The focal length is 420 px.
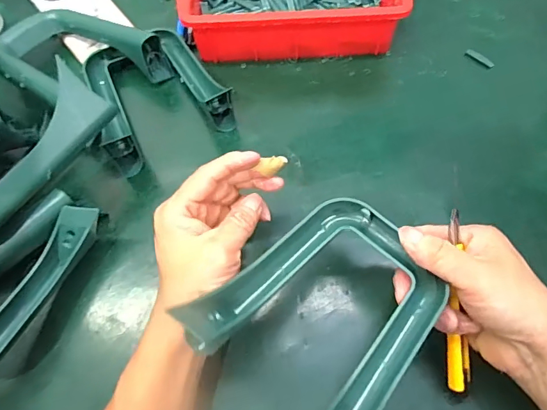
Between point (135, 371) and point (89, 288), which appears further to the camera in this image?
point (89, 288)

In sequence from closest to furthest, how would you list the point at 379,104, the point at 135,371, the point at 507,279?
the point at 507,279
the point at 135,371
the point at 379,104

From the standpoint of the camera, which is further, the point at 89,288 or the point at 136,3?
the point at 136,3

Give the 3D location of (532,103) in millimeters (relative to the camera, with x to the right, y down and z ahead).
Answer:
(284, -112, 435)

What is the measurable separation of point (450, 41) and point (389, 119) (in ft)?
0.470

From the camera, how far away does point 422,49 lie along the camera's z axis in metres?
0.473

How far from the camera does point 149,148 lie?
473 millimetres

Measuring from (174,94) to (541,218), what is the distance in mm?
405

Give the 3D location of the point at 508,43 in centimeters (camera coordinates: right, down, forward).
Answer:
(28.3, -19.6, 47.0)

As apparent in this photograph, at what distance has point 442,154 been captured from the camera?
0.415m

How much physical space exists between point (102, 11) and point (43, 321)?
352 mm

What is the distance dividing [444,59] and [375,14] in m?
0.110

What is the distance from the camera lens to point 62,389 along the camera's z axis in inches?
14.48

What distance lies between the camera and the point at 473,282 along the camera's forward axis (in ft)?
0.890

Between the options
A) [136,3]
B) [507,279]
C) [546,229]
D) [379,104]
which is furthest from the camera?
[136,3]

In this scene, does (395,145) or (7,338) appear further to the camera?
(395,145)

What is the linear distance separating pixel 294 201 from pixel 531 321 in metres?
0.213

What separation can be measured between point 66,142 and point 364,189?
0.264 meters

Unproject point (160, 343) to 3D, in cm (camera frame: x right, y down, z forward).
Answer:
(-7.4, 8.9, 29.9)

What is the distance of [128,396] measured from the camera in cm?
29.4

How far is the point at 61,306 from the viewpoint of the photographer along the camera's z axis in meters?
0.380

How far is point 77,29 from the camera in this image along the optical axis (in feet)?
1.513

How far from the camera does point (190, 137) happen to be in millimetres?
479
